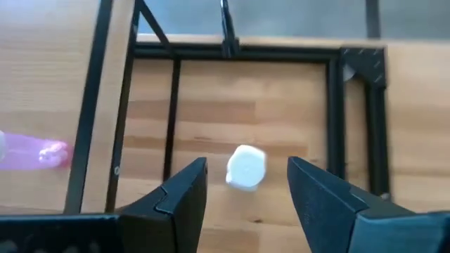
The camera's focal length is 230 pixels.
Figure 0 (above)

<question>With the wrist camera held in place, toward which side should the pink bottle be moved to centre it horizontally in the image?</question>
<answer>Right.</answer>
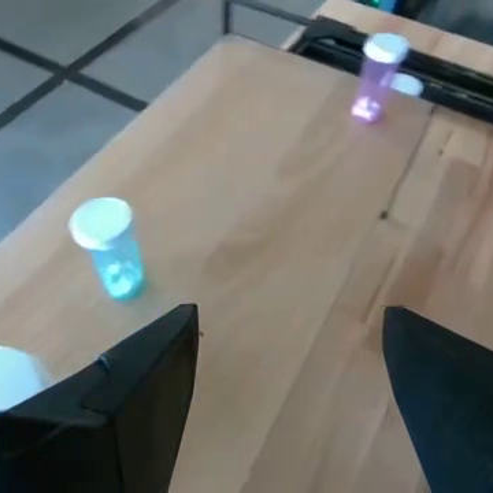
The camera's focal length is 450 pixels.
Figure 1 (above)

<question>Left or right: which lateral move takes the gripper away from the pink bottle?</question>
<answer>Left.</answer>
